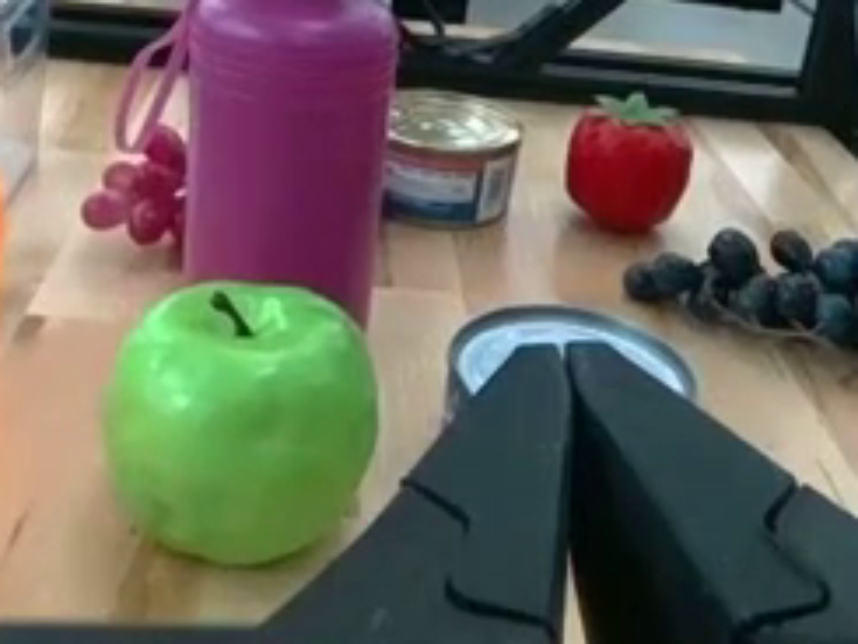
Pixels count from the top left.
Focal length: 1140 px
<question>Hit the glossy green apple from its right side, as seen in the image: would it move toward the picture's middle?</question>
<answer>no</answer>
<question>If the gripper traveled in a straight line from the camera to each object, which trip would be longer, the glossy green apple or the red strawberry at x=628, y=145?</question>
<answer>the red strawberry</answer>
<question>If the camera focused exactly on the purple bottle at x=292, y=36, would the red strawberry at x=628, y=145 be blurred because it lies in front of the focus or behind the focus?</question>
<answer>behind the focus</answer>
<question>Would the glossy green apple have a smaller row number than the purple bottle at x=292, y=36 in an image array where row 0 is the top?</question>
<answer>no</answer>
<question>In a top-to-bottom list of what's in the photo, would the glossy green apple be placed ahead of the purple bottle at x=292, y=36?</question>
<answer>no</answer>
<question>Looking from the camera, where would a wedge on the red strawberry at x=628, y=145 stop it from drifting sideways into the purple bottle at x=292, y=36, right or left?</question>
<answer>left</answer>
